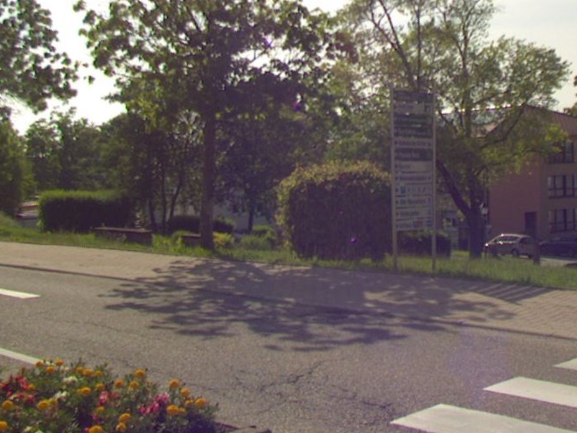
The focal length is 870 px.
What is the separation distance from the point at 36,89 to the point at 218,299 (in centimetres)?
2572

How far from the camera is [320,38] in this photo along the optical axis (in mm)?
15938

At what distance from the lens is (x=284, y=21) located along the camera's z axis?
16.9 m

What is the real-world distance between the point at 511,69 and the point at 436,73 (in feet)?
14.2

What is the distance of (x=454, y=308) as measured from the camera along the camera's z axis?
998cm

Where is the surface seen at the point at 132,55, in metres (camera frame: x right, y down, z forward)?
(-2.52, -2.54, 14.12)

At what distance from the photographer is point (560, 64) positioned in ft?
136

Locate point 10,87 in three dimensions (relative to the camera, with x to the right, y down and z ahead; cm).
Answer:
(-1174, -537, 3716)

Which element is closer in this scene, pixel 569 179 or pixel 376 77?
pixel 376 77

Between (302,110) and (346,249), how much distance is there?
3.19 m

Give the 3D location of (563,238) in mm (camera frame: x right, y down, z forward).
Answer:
(23975, 1867, 75345)

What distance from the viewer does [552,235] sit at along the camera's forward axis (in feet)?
249

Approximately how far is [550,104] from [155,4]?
104 feet

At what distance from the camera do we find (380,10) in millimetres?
44345

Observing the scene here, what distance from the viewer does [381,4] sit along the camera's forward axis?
45345mm

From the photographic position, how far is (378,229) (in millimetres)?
17317

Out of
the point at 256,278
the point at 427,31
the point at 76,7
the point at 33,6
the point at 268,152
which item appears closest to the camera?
the point at 256,278

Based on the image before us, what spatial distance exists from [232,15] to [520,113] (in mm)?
30911

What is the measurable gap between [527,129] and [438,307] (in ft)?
114

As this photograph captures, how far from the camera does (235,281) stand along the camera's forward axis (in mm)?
12960

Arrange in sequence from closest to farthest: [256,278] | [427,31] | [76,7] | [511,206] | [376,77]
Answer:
[256,278]
[76,7]
[376,77]
[427,31]
[511,206]

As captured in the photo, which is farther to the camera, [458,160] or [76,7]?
[458,160]

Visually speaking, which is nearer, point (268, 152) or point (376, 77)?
point (268, 152)
